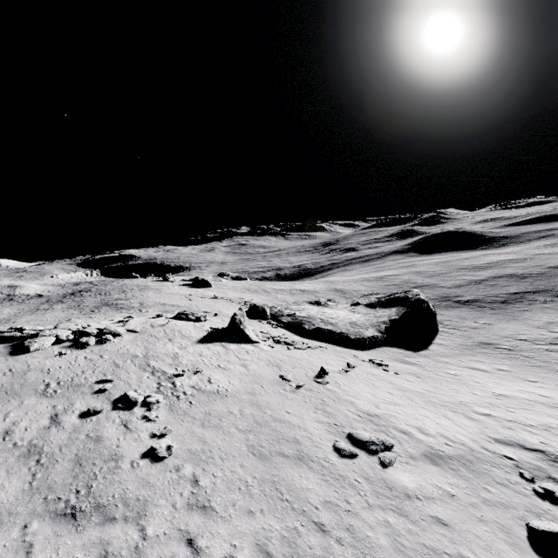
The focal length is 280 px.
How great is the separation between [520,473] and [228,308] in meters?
38.4

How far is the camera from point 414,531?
9.12 meters

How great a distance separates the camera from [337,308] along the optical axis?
162 ft

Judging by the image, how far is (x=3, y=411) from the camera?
12.3 m

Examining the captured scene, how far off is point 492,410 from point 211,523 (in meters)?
18.3

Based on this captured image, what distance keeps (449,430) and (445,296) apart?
161ft

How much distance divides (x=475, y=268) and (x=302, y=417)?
82.4 meters

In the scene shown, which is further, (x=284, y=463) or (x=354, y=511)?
(x=284, y=463)

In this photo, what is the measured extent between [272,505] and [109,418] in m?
8.42

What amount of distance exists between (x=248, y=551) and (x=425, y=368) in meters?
22.9

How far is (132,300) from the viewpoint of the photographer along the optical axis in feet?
152

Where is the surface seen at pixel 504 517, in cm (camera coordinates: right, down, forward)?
(812, 859, 1005)

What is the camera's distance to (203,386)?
16734mm

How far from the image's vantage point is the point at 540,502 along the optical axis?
1090 cm

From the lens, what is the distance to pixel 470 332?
38969 millimetres

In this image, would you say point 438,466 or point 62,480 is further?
point 438,466

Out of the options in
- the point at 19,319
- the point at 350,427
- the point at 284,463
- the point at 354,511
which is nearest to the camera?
the point at 354,511

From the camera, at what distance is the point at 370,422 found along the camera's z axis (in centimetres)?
1516

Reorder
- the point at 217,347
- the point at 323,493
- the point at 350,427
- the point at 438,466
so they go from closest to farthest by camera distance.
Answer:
1. the point at 323,493
2. the point at 438,466
3. the point at 350,427
4. the point at 217,347

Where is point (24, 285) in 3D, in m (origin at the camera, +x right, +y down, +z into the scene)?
(-67.24, 1.73, 73.81)

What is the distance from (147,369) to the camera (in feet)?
57.9

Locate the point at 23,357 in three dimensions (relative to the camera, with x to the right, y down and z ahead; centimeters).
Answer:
(-1482, 457, 1616)

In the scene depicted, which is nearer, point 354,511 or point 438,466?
point 354,511
